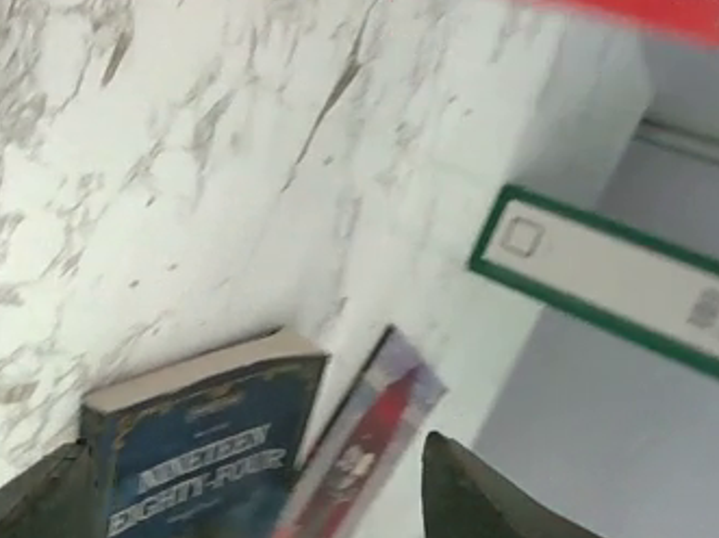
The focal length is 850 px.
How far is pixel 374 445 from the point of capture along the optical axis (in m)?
0.643

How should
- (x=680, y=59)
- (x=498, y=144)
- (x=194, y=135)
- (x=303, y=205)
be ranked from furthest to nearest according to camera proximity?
(x=680, y=59), (x=498, y=144), (x=303, y=205), (x=194, y=135)

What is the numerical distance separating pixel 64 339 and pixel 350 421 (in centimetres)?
29.3

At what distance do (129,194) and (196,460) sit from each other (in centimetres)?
15.3

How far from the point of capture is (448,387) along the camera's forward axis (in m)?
0.752

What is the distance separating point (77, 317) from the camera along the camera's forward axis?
0.341 m

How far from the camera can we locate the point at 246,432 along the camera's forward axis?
1.472ft

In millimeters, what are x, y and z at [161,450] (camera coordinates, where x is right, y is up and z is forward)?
(-95, -87, 395)

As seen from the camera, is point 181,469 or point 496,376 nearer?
point 181,469

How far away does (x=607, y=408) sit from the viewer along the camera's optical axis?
0.892 m

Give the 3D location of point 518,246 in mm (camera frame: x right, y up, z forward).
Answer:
(116, 16, 651)

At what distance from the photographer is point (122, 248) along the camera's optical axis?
0.349 meters

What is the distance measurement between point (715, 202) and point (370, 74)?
0.570m

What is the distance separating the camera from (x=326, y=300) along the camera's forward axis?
1.670ft

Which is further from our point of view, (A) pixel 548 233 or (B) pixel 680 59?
(B) pixel 680 59

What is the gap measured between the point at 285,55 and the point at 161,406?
0.169 metres

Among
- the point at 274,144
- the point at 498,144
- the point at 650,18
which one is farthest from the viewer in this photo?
the point at 498,144

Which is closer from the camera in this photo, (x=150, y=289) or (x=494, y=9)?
(x=150, y=289)

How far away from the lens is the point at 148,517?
1.341ft

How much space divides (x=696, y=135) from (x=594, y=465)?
1.149 ft

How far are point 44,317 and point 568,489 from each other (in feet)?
2.263

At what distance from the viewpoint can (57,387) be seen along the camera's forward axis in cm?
34.7

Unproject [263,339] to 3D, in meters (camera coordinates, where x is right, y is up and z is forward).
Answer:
(-0.053, -0.039, 0.464)
